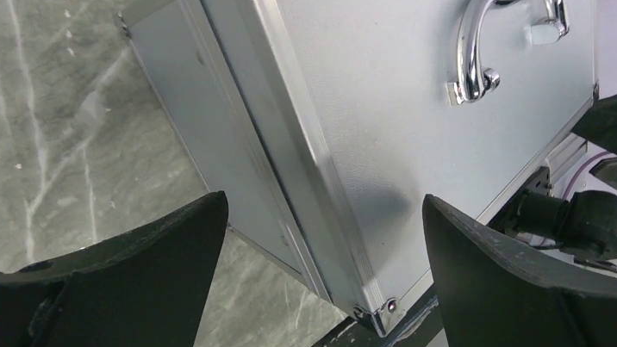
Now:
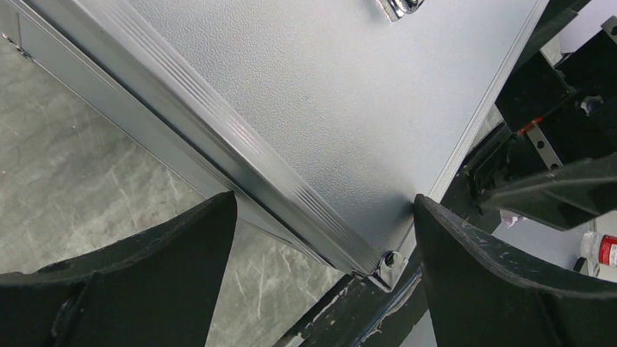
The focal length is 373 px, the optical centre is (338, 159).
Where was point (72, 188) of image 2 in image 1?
[180, 198]
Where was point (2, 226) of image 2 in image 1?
[127, 222]
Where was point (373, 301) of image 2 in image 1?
hidden
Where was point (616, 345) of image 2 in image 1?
on the gripper
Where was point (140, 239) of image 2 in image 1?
on the gripper
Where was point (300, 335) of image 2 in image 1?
out of view
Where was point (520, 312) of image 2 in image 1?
on the gripper
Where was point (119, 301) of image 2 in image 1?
on the gripper
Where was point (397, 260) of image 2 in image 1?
moved
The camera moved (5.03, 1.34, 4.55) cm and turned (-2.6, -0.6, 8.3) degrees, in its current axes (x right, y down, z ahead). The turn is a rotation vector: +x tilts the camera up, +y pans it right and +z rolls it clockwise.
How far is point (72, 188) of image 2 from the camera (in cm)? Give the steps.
Same point in image 1: (180, 198)
Lens distortion: small
Corrected for the turn = (180, 198) rotated by (2.6, 0.6, -8.3) degrees = (191, 203)
Disparity in x = 191 − 72 = 119 px
Pixels from centre = 191 − 338 = -147 px
Depth = (focal length × move right − pixels from centre × move ahead) / disparity = (373 × 5.03 − (-147) × 4.55) / 119 = (1876.19 − (-668.85)) / 119 = 2545.04 / 119 = 21.4 cm
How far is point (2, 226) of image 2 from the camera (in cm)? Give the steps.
Same point in image 1: (127, 222)
Lens distortion: small
Corrected for the turn = (127, 222) rotated by (2.6, 0.6, -8.3) degrees = (144, 233)
Disparity in x = 144 − 2 = 142 px
Pixels from centre = 144 − 338 = -194 px
Depth = (focal length × move right − pixels from centre × move ahead) / disparity = (373 × 5.03 − (-194) × 4.55) / 142 = (1876.19 − (-882.7)) / 142 = 2758.89 / 142 = 19.4 cm
